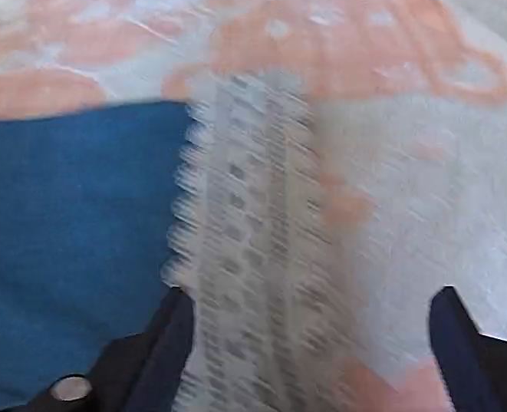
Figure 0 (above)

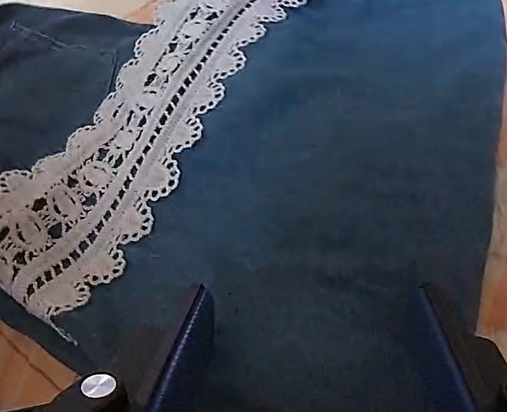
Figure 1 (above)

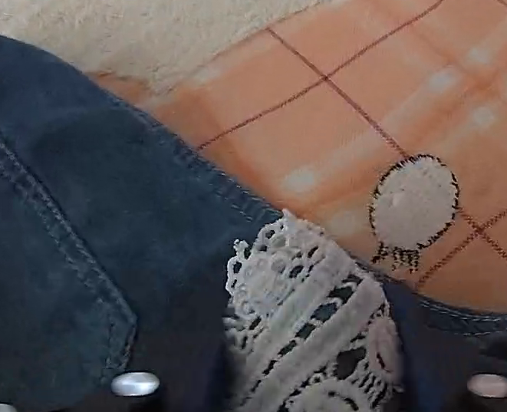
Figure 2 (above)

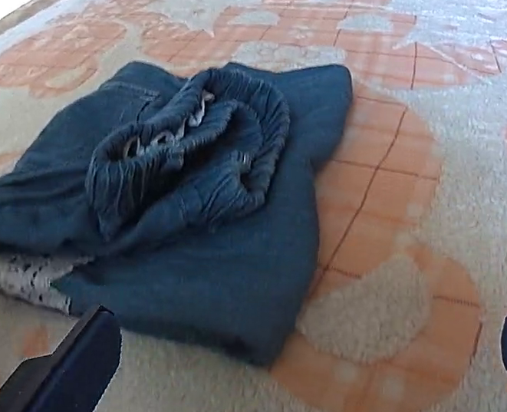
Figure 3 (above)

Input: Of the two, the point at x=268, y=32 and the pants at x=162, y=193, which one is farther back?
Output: The point at x=268, y=32.
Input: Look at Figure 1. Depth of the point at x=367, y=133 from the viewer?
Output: 16.3cm.
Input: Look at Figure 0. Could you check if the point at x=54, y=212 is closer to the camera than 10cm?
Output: No.
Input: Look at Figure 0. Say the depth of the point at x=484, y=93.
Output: 27.3cm.
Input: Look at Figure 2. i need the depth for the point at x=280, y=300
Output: 9.8cm.
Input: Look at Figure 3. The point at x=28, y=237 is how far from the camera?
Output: 20.1cm.
